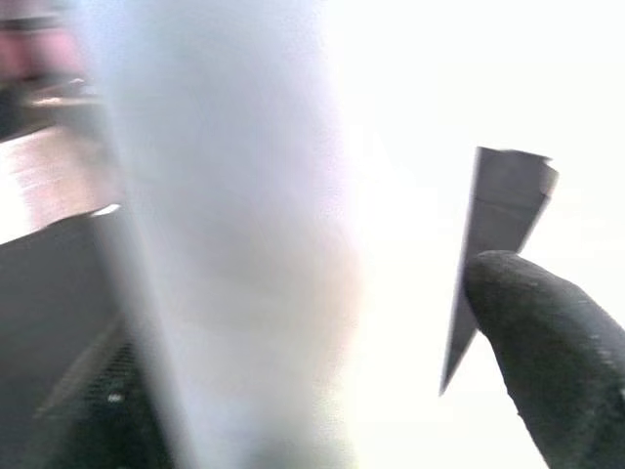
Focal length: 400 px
Input: Guess how far the point at 280,164 is from the lens. Use meters.
Output: 0.061 m
Input: Please give distance of the point at 200,188 from the point at 243,261. Use meters.
Output: 0.015 m
Input: Estimate depth: the point at 205,136. Use meters.
Output: 0.067 m
Input: If I drew a straight line from the point at 280,164 to the point at 534,332, how long would it be? Use meters.
Output: 0.053 m
Input: Camera-to-point at 534,332 range? Use meters.
Output: 0.069 m
Input: Could you estimate how far the point at 243,261 is from the camera? Use meters.
Output: 0.060 m
Input: In this picture, how far from the camera is the point at 176,306? Use meters.
Output: 0.062 m
Input: Let me check the distance from the point at 205,136 to the point at 134,122. Use meters.
Output: 0.011 m
